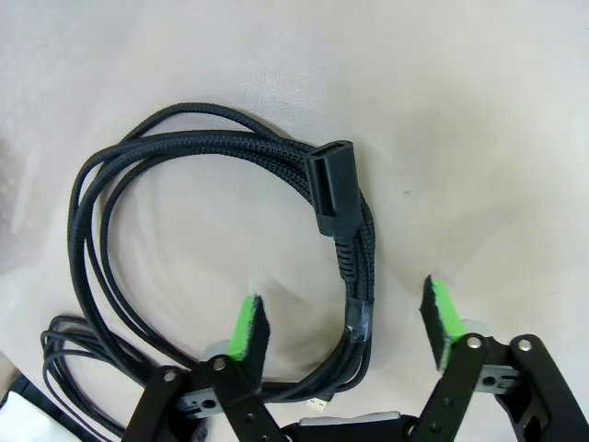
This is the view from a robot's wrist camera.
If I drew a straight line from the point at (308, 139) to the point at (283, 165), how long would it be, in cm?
~1.5 centimeters

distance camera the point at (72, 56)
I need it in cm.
~13.1 centimeters

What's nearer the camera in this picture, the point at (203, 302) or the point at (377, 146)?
the point at (377, 146)

